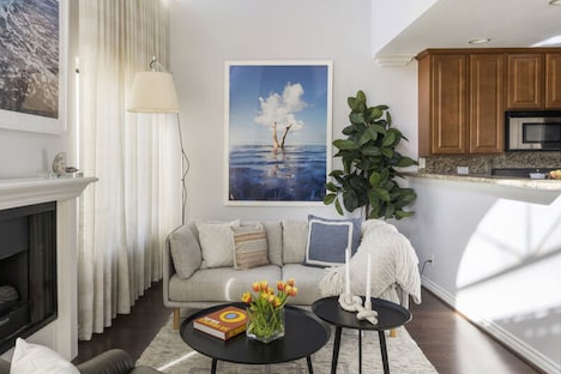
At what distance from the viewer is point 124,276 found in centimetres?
354

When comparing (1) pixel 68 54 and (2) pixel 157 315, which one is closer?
(1) pixel 68 54

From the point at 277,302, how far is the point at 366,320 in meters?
0.50

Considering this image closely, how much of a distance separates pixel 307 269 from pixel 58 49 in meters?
2.48

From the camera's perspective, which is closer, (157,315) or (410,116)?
(157,315)

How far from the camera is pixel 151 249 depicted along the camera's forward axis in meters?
4.29

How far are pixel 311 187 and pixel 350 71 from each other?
1.42m

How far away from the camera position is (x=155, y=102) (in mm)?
3521

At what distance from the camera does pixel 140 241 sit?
3991 mm

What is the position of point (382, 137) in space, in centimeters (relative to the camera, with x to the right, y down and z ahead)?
(112, -54, 473)

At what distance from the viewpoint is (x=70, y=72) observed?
298 cm

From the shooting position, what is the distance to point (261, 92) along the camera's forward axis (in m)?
4.90

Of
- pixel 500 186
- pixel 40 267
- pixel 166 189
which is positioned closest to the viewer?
pixel 40 267

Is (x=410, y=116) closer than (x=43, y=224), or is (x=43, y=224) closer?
(x=43, y=224)

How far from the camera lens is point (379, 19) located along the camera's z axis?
15.2 feet

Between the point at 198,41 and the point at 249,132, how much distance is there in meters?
1.22

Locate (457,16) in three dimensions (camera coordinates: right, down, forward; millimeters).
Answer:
(1423, -1380, 3529)

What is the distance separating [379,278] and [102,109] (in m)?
2.40

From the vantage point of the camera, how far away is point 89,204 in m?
3.07

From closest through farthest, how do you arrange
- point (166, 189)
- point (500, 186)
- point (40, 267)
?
point (40, 267) → point (500, 186) → point (166, 189)

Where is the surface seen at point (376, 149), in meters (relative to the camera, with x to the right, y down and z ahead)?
(1.03, -0.40, 4.60)

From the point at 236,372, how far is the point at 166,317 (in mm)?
1180

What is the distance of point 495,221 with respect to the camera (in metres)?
3.30
